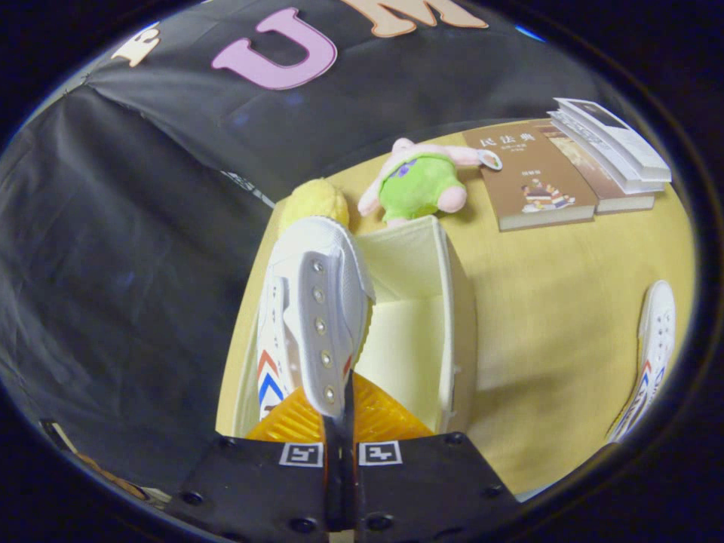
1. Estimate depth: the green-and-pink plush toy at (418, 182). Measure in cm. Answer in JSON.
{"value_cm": 32.0}
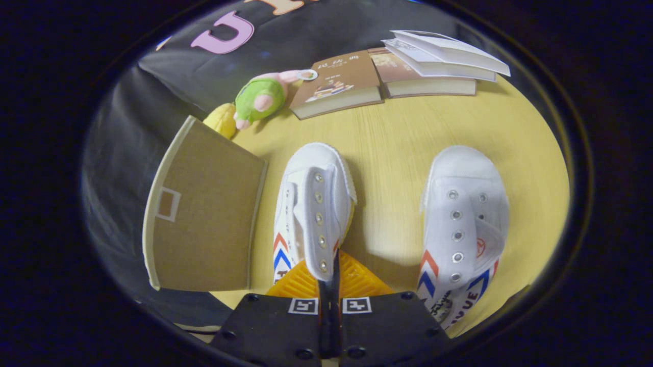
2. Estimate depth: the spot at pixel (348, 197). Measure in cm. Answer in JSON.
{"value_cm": 14.4}
